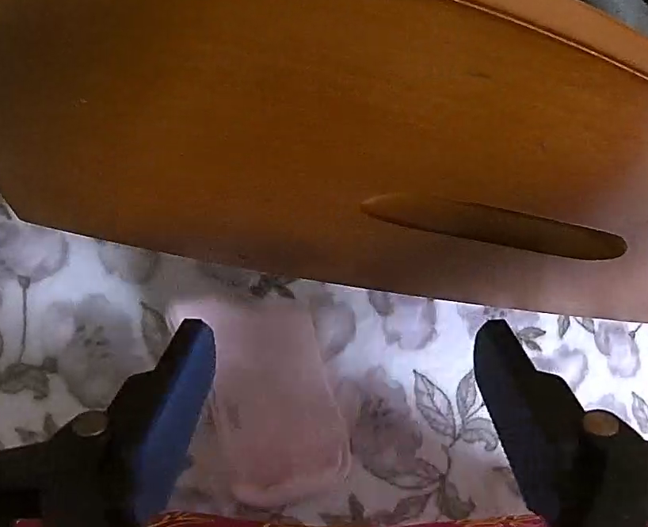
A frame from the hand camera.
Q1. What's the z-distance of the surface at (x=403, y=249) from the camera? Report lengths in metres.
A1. I'd estimate 0.170 m.

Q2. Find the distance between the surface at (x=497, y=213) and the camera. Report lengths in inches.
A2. Maybe 5.5 in.

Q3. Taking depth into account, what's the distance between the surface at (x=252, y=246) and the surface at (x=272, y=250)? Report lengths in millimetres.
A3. Around 8 mm.

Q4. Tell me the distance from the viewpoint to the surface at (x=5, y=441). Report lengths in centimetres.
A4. Looks like 24.9 cm.

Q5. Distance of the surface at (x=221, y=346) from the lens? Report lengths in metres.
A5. It's about 0.307 m away.

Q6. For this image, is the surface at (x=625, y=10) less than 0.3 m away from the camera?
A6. yes

